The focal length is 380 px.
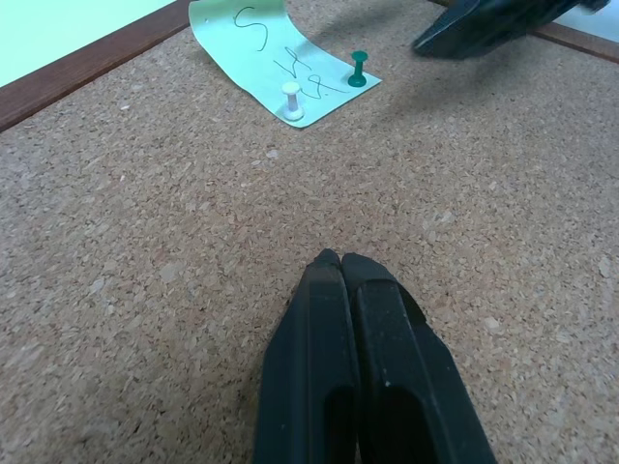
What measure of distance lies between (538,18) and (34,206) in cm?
17.8

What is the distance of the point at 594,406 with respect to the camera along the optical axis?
3.59 inches

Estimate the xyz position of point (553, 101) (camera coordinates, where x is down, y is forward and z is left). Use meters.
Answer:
(-0.060, 0.166, -0.109)

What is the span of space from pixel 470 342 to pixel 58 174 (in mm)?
130

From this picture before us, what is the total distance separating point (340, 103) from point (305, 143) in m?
0.028

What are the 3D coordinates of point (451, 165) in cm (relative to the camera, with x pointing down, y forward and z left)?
(-2.5, 13.5, -5.1)

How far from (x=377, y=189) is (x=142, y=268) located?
0.075 m

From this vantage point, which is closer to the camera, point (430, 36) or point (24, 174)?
point (24, 174)

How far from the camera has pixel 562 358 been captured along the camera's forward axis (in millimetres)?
97

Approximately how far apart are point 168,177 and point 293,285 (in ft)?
0.179

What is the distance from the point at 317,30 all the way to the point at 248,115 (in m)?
0.074

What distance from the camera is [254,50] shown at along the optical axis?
0.166m

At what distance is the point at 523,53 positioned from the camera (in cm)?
18.9

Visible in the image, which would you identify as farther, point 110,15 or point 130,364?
point 110,15

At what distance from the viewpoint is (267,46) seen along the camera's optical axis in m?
0.169

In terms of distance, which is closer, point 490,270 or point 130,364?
point 130,364

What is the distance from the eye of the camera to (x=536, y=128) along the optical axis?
15.3 centimetres

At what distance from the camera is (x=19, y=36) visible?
0.156 metres

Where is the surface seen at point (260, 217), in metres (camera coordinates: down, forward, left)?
(-0.006, 0.115, 0.014)

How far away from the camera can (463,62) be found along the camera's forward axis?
17.8 centimetres

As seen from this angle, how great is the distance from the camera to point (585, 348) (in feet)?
0.326

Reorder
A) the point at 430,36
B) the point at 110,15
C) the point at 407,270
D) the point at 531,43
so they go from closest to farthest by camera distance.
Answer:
1. the point at 407,270
2. the point at 430,36
3. the point at 110,15
4. the point at 531,43

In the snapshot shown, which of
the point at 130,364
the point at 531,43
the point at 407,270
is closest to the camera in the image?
the point at 130,364
